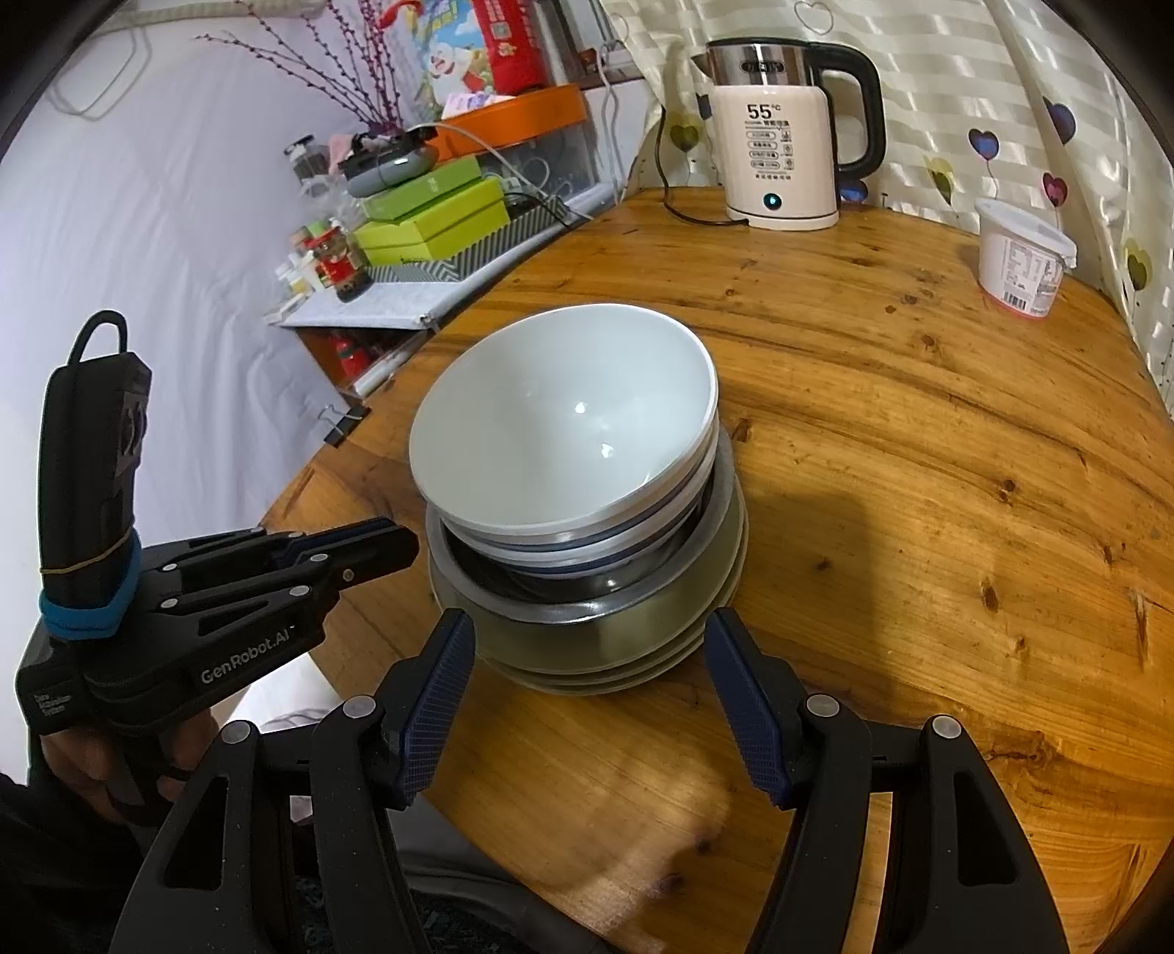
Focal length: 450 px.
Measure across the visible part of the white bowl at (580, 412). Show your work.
Physical size ≈ 10.7 cm
Edges: (415, 481), (713, 364)
Apparent size = sqrt((713 - 415)^2 + (481 - 364)^2) = 320 px
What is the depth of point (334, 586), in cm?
14.6
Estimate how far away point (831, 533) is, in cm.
19.9
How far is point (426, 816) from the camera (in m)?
0.253
